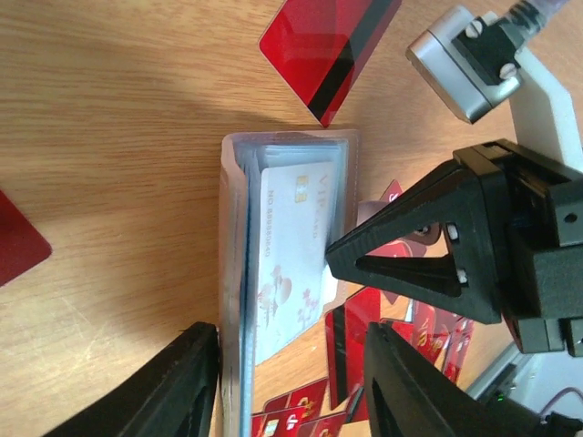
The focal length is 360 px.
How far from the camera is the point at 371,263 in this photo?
0.183 metres

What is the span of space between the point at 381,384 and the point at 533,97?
4.70 inches

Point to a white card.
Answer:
[291, 246]

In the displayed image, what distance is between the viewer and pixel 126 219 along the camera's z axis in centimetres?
12.4

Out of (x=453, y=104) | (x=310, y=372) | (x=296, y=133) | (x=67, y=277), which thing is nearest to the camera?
(x=67, y=277)

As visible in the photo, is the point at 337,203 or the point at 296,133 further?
the point at 337,203

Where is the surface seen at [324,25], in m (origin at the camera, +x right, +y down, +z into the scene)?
(0.016, -0.085, 0.159)

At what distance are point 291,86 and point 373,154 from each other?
0.237ft

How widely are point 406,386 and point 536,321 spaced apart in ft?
0.293

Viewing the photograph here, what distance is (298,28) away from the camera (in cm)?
15.0

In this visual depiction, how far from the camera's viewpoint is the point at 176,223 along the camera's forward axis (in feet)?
0.449

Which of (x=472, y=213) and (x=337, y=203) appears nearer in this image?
(x=472, y=213)

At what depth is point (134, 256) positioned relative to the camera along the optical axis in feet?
0.425

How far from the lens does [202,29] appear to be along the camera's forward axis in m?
0.124

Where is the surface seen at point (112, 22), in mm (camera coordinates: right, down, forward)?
(-53, -58, 107)

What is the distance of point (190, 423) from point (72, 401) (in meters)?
0.075

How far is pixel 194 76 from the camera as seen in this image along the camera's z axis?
0.416 feet

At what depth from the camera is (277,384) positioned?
203 millimetres
